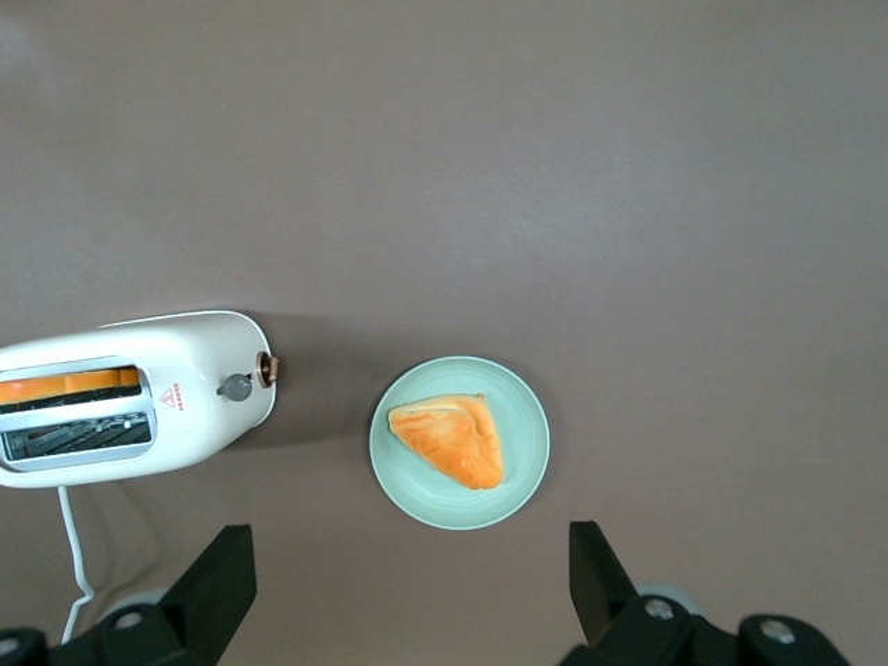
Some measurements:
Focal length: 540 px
| the small round grey knob seen at (237, 390) horizontal side vs hand | left |
| the small round grey knob seen at (237, 390) along-axis offset from fingertips | 0.304 m |
| the red triangle sticker seen at (169, 398) left/right from fingers | left: 0.228 m |
